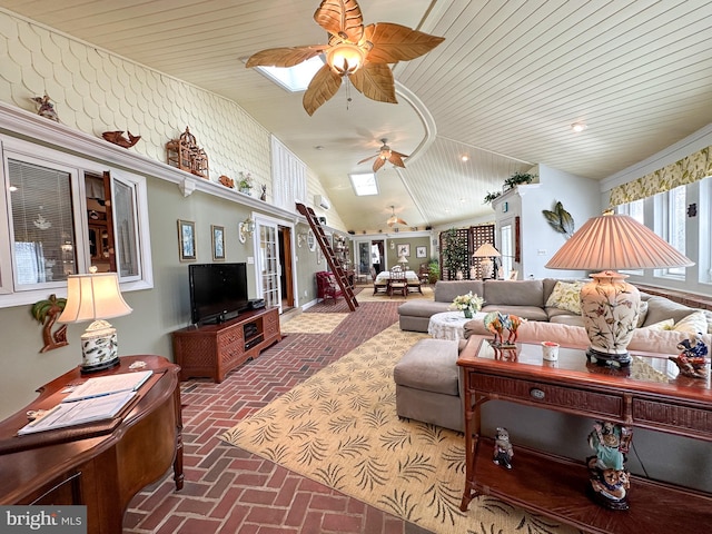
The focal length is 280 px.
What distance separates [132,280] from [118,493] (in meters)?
2.21

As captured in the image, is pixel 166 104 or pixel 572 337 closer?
pixel 572 337

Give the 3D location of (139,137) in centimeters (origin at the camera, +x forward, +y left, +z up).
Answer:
(259, 203, 122)

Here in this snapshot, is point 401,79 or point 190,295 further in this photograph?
point 401,79

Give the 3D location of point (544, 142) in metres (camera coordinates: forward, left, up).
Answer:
(4.63, -3.16, 2.08)

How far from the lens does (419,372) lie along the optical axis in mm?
2172

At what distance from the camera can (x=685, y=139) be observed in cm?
349

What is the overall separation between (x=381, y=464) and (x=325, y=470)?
1.20 feet

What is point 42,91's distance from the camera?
2.10 m

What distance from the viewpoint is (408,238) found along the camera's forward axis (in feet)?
42.0

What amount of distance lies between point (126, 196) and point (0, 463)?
8.28 feet

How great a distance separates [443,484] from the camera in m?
1.65

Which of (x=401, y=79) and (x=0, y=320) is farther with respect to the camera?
(x=401, y=79)

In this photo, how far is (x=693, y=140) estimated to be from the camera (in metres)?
3.37

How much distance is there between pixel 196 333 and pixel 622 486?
349 cm

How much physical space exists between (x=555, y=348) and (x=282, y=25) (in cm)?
347

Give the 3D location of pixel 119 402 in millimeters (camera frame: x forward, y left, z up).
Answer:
(1188, 1017, -582)

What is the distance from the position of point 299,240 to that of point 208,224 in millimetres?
3375

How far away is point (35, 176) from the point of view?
2012 millimetres

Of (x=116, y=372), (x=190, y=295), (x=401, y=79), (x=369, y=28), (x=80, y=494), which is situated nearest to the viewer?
(x=80, y=494)

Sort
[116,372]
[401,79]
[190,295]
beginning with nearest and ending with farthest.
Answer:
[116,372]
[190,295]
[401,79]

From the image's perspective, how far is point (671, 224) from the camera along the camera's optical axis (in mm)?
4004

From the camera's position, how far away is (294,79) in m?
4.16
